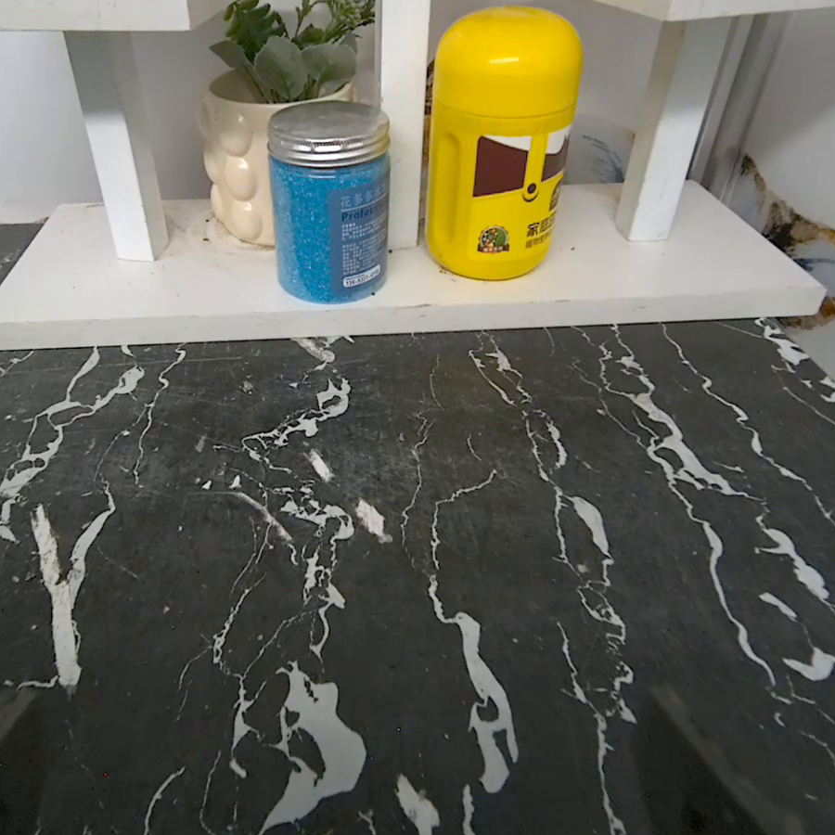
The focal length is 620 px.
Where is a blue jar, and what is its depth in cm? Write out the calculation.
Pixel: (331, 213)
Endpoints: (271, 202), (389, 202)
Size in the image = 389 - 271 = 118 px
Real size ~ 6.1 cm
Depth = focal length * real size / size in the image = 620 * 6.1 / 118 = 32.1 cm
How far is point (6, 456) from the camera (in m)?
0.281
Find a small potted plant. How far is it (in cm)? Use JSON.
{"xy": [288, 49], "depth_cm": 34.3}
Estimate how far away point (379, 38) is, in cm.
32.5
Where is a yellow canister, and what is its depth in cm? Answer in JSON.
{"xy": [503, 147], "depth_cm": 30.8}
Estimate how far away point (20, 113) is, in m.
0.468
